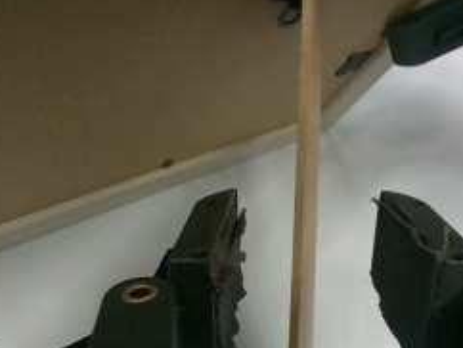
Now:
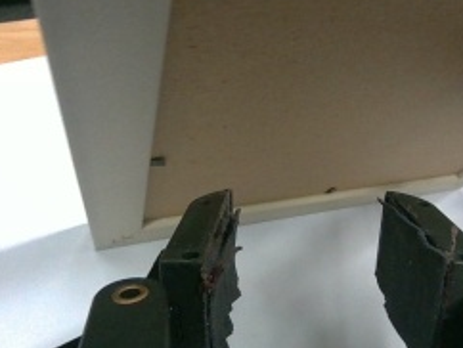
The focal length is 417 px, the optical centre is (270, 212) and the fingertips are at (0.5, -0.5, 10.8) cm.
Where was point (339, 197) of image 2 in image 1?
[181, 169]
